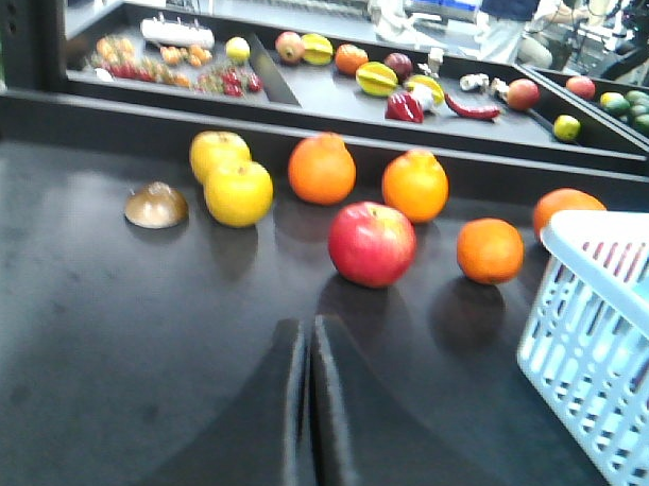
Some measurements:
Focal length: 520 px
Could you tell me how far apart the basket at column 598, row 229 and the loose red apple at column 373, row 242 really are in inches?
That's roughly 8 in.
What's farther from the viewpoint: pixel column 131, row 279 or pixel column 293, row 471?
Pixel column 131, row 279 sits farther back.
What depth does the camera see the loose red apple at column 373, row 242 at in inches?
Roughly 22 in.
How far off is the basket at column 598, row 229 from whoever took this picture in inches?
Around 19 in.
